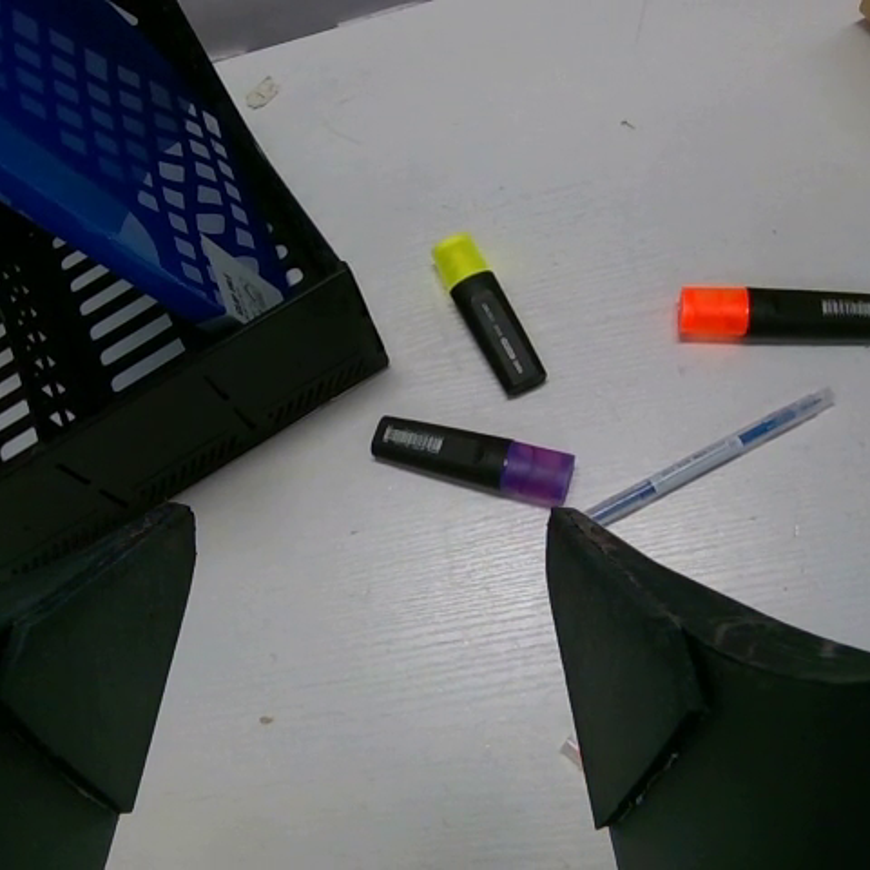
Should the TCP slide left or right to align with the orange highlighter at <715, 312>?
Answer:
right
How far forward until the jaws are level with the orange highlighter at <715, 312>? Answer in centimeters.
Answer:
~20.2 centimetres
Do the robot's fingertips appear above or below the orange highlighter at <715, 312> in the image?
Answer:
below
